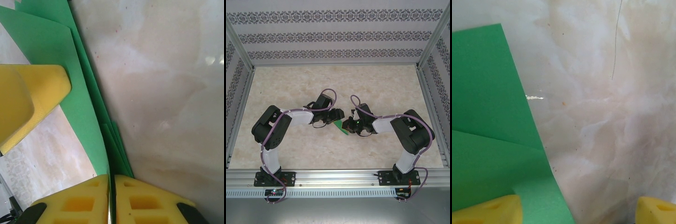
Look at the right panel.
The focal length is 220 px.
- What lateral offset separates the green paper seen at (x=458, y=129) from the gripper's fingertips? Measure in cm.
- left: 4.0 centimeters
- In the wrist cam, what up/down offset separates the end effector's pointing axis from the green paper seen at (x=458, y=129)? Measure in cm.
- up: 4.0 centimeters
